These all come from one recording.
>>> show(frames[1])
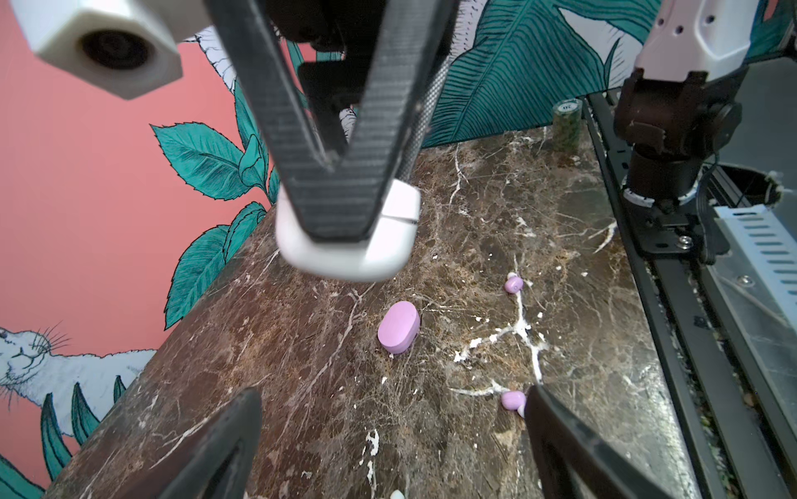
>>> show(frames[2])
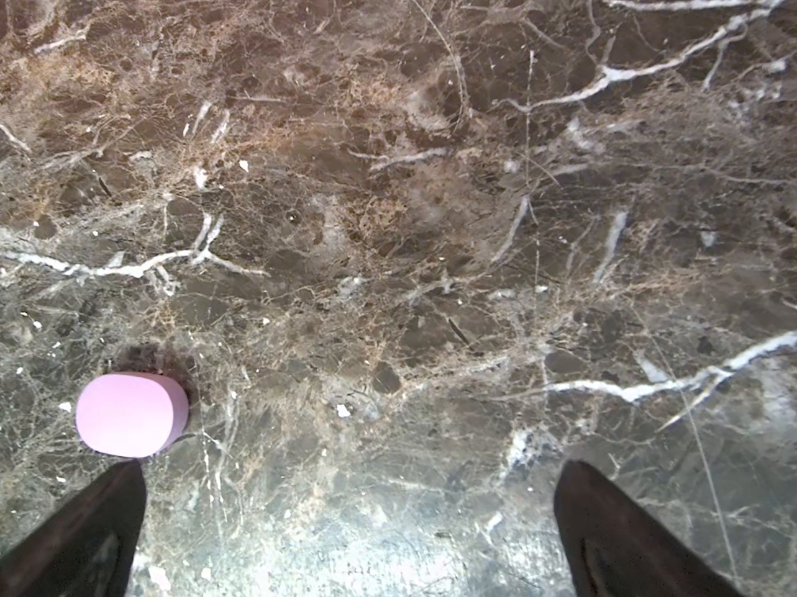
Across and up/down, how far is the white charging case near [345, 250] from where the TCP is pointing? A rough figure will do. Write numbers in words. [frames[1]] one centimetre left / six centimetres up
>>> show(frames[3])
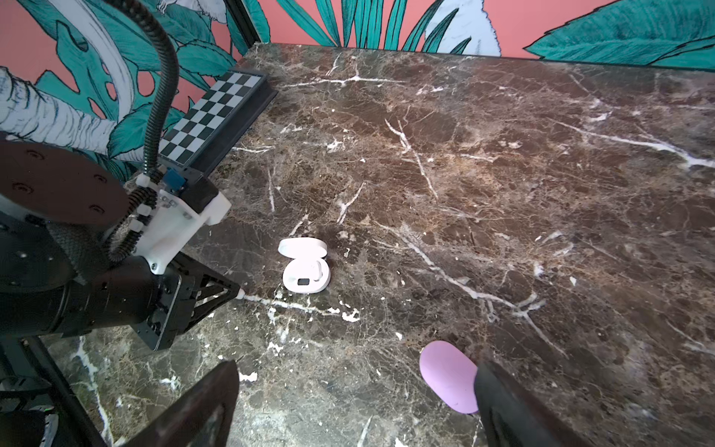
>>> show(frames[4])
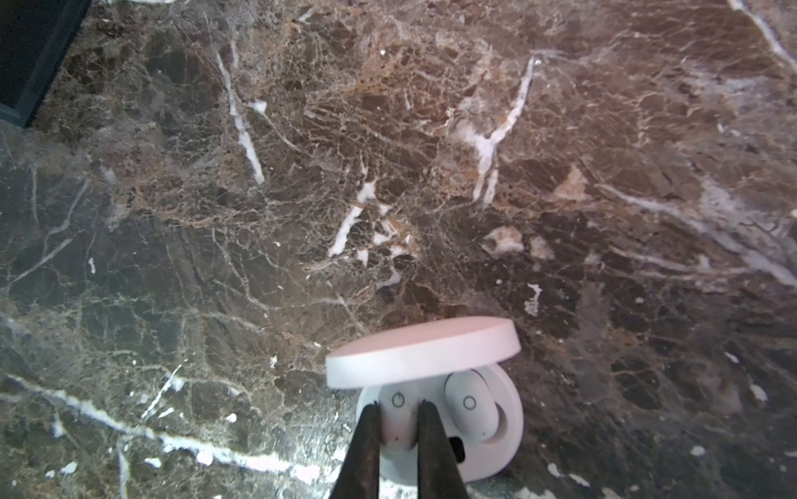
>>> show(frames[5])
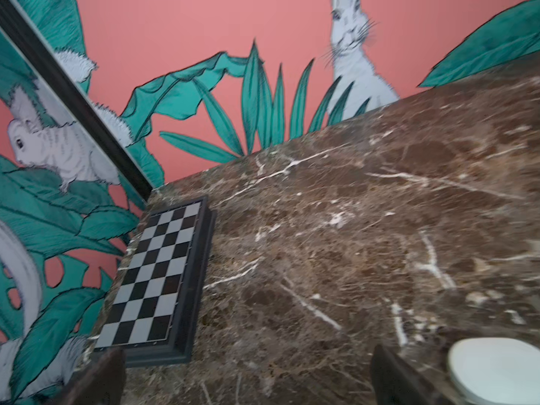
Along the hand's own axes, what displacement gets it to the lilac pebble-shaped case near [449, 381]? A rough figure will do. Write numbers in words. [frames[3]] eight centimetres right / twelve centimetres down / eight centimetres forward
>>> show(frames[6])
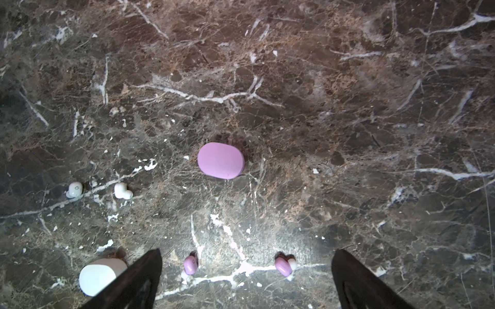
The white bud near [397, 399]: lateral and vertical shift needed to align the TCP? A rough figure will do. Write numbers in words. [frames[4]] zero centimetres right / one centimetre up
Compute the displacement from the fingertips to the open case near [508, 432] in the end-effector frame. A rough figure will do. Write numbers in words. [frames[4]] four centimetres right / zero centimetres down / zero centimetres back
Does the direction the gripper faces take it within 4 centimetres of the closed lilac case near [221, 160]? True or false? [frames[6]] true
